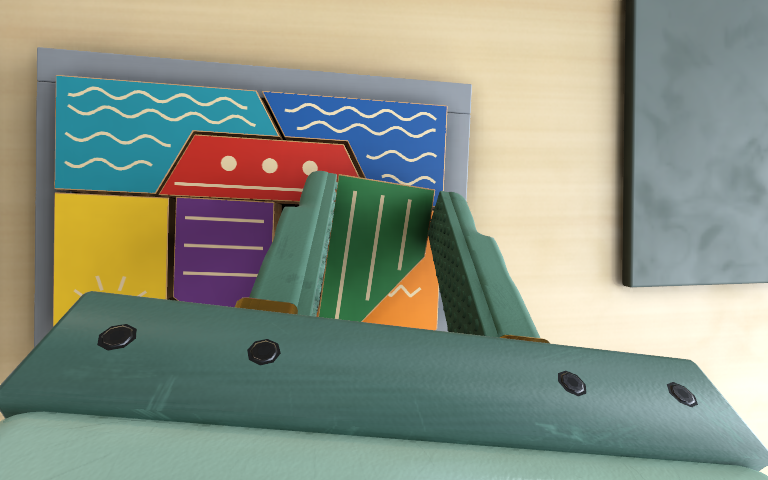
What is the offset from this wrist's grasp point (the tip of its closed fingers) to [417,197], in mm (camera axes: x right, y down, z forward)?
(13, -3, 2)

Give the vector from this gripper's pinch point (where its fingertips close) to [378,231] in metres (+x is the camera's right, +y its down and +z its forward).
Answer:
(-0.002, 0.011, 0.001)

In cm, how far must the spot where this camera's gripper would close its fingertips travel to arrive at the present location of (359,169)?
4.9

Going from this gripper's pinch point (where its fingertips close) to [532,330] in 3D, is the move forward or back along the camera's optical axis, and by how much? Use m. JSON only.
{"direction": "back", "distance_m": 0.060}

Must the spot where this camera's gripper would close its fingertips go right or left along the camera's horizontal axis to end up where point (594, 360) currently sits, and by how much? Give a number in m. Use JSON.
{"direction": "right", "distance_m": 0.038}

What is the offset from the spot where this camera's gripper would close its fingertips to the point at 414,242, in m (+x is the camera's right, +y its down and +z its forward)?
(0.012, 0.015, 0.003)

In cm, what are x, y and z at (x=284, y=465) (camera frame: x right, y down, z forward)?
(-1.2, 2.6, 4.5)

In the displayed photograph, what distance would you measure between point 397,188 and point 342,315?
0.181 ft

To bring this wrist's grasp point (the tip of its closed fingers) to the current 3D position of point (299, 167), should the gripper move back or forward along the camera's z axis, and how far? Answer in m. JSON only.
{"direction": "forward", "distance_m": 0.034}

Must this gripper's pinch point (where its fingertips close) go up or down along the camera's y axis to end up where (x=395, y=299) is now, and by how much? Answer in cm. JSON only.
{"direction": "down", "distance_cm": 4.4}

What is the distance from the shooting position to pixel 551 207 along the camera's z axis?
0.233m

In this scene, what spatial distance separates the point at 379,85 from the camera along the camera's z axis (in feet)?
0.657

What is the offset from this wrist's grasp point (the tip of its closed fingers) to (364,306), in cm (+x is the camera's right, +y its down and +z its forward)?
(-0.8, 4.1, 0.2)

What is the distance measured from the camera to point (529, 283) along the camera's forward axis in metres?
0.233

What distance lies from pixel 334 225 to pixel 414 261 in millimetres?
35

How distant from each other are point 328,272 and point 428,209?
0.047 m

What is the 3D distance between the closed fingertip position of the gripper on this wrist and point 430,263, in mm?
56

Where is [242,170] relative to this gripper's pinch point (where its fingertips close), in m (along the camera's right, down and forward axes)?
(-0.067, -0.019, 0.031)

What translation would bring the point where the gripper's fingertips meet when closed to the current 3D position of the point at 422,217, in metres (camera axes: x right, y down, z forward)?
(0.015, 0.005, 0.003)

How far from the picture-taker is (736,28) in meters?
0.233
